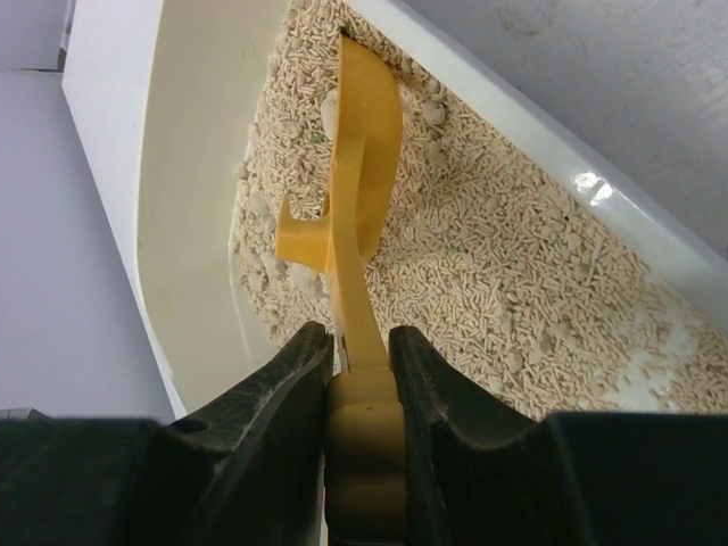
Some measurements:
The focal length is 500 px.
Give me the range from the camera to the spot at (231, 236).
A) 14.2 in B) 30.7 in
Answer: A)
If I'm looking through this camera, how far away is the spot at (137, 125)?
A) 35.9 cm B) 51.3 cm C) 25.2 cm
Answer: B)
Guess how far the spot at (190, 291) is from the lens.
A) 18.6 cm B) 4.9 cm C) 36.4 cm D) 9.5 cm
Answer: C)
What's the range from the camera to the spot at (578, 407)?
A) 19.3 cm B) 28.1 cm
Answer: A)
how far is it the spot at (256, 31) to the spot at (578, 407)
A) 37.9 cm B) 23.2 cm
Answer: B)
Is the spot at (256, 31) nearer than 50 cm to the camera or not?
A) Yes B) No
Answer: A)
